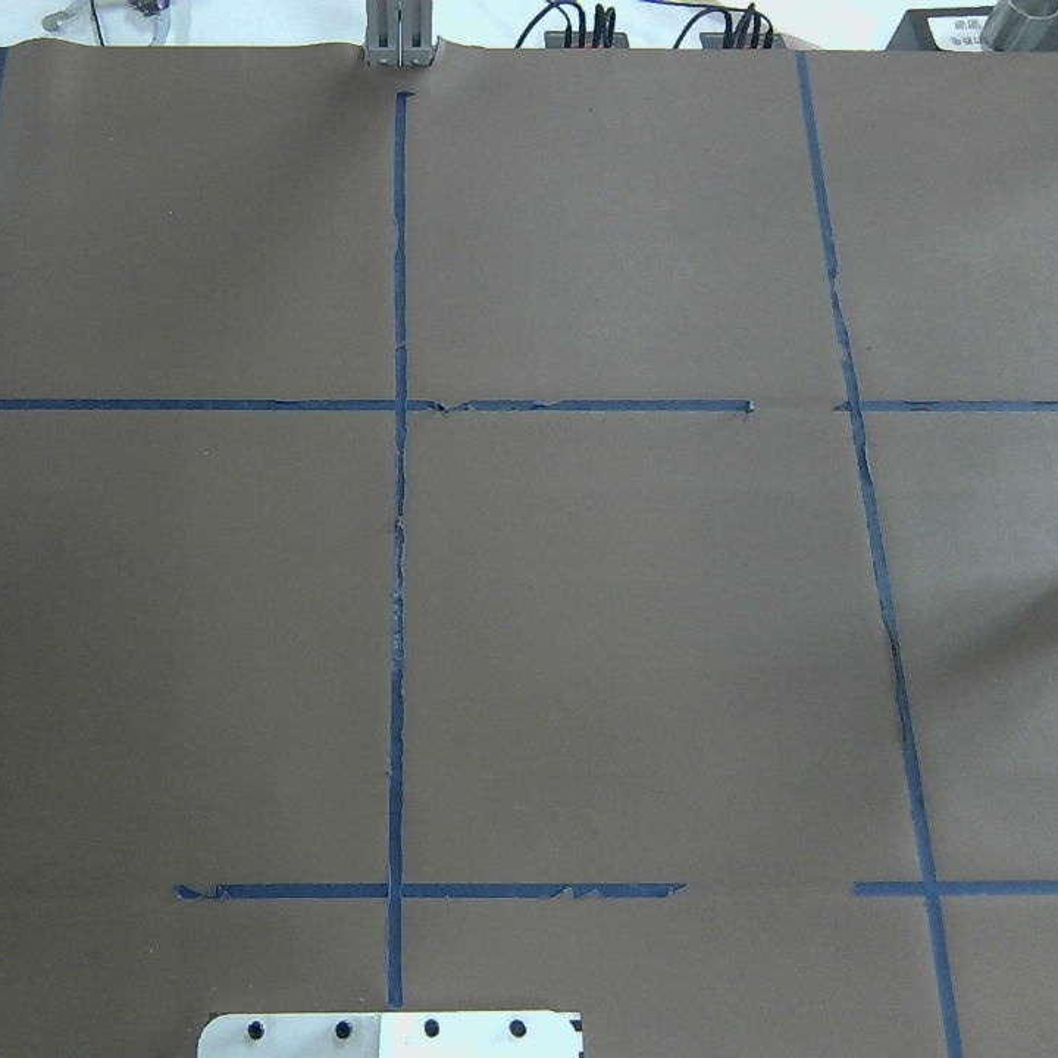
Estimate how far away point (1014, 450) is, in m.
0.890
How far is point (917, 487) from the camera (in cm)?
87.3
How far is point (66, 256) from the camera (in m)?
0.944
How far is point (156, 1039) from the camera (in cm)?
71.7
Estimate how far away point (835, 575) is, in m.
0.850
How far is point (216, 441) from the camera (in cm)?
88.8
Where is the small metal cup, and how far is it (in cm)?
(1013, 25), 107.5 cm
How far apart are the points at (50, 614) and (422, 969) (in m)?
0.401
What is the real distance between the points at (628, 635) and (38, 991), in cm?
51.4
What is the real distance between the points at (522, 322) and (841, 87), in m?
0.428
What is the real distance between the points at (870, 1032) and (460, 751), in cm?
35.0
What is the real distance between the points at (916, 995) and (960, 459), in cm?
43.9
